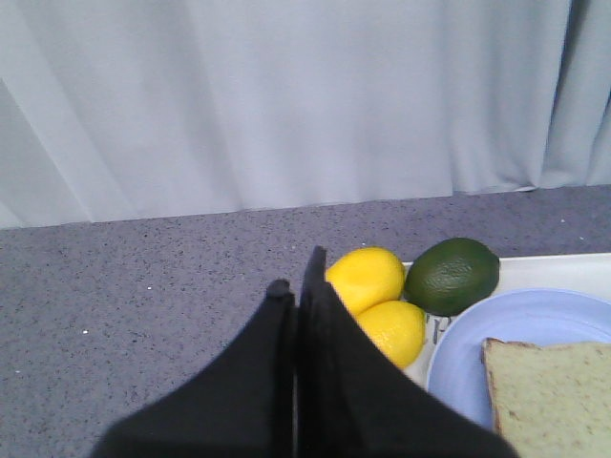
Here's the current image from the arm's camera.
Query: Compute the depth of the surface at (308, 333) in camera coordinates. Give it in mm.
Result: approx. 104 mm
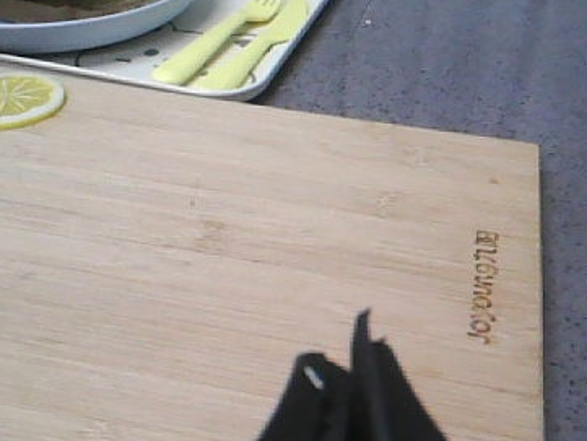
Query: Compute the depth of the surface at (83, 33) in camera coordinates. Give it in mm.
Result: approx. 492 mm
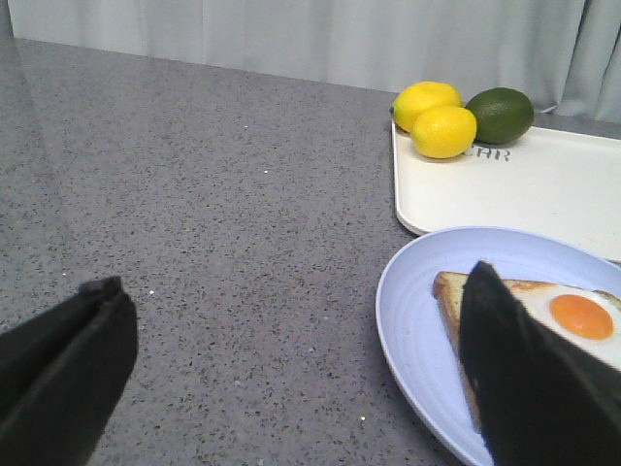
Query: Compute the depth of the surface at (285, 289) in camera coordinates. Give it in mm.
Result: approx. 354 mm
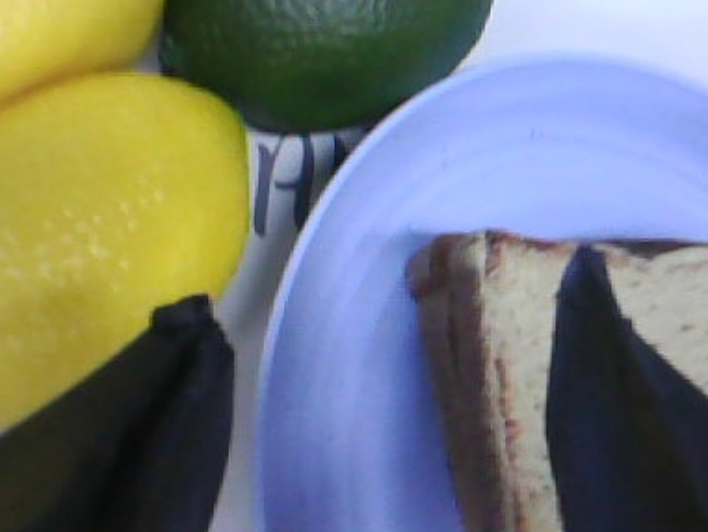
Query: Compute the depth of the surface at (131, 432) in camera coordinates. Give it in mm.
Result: approx. 89 mm
